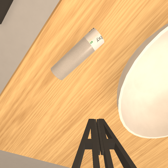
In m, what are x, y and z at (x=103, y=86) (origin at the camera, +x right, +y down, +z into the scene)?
(0.031, 0.004, 0.166)

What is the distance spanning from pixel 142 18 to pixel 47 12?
80.5cm

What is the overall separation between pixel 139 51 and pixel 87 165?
30.0 cm

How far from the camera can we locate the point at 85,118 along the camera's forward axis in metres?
0.191

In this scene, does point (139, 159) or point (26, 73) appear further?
point (139, 159)

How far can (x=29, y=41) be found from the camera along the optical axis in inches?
31.14

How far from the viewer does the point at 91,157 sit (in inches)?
9.89

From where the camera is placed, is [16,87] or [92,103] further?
[92,103]

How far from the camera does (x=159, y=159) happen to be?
12.44 inches

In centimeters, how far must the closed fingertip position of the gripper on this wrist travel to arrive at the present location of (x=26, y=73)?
11.0

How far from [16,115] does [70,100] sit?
88mm

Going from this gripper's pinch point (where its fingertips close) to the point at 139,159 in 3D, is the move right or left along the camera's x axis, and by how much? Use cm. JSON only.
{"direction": "right", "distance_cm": 14.9}

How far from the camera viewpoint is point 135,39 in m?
0.140

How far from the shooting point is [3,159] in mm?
1333

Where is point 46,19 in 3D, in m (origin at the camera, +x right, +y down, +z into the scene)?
(-0.269, -0.467, 0.746)

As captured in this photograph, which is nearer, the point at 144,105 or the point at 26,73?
the point at 26,73

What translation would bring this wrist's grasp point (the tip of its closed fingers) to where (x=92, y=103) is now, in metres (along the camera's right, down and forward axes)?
(0.004, 0.002, 0.089)

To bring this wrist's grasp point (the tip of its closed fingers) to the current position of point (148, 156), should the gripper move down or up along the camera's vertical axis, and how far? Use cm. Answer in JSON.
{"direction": "down", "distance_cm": 17.6}

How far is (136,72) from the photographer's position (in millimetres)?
159

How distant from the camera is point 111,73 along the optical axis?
0.157 m

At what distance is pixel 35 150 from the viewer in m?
0.208

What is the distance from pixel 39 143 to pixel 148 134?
196 mm

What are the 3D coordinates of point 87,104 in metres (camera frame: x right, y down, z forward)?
(0.005, 0.035, 0.176)

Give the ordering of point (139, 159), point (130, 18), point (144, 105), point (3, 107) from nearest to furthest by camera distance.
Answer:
1. point (130, 18)
2. point (3, 107)
3. point (144, 105)
4. point (139, 159)

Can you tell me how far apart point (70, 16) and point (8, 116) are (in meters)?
0.171

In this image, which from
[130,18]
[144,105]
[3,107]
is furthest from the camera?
[144,105]

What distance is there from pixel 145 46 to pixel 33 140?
0.230 m
